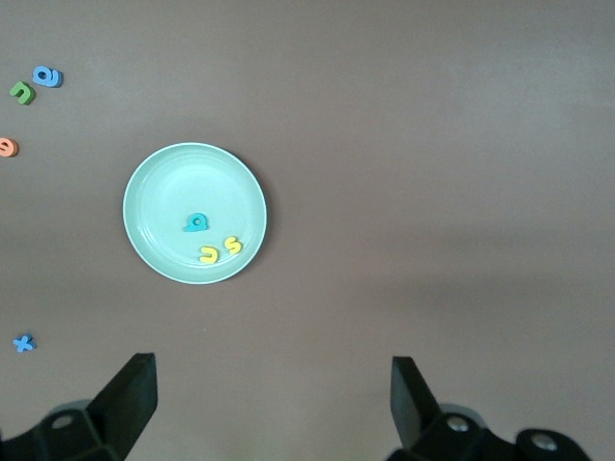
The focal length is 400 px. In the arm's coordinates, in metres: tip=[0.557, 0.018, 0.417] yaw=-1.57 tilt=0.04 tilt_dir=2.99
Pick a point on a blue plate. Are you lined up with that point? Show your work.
Blue plate: pixel (194, 201)
Going straight down, the gripper lands at: (295, 214)
Error right in the picture ~ -0.144 m
Error up in the picture ~ 0.021 m
Picture right, in the arm's axes = (cos(yaw), sin(yaw)) = (cos(-1.57), sin(-1.57)) = (0.001, -1.000)
Picture up, in the arm's axes = (-sin(yaw), cos(yaw)) = (1.000, 0.001)
Move = error right * picture right + error up * picture up = -0.144 * (0.001, -1.000) + 0.021 * (1.000, 0.001) = (0.021, 0.144) m
Goal = tip + move = (0.557, 0.018) + (0.021, 0.144) = (0.578, 0.162) m
Length of the move = sqrt(0.021**2 + 0.144**2) = 0.146 m
Lined up (within 0.02 m)? 0.146 >= 0.02, so no
